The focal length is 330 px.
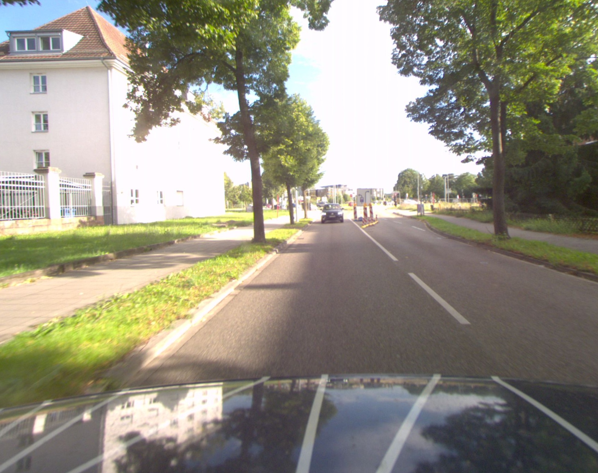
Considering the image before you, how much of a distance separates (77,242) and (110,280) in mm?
8105

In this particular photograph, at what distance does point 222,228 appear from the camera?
20.3 metres

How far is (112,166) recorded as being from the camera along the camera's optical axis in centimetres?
2398

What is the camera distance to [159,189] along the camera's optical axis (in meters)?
30.2

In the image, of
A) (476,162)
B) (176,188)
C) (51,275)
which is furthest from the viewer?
(176,188)

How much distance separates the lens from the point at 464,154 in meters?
12.0

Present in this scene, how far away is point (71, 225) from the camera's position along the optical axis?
66.6ft

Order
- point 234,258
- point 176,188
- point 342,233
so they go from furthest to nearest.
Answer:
point 176,188
point 342,233
point 234,258

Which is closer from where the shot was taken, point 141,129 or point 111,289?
point 111,289

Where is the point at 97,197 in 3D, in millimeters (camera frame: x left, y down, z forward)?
(12806, -2608, 22324)

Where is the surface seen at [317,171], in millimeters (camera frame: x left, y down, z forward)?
(-1912, -6361, 31673)

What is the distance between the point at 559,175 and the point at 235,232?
20498 mm

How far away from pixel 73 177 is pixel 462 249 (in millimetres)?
25575

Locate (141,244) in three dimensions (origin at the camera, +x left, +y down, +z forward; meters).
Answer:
(5.77, 0.25, 12.97)

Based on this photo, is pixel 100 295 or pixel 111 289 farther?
pixel 111 289

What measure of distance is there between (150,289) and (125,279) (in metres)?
1.48

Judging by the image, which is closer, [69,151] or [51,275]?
[51,275]

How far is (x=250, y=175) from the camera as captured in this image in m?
12.0

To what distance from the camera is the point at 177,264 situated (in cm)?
964

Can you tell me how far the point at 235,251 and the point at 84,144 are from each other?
62.6ft

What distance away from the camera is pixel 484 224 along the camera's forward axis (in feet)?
65.3

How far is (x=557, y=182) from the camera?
1972 centimetres

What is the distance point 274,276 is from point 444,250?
22.1 ft
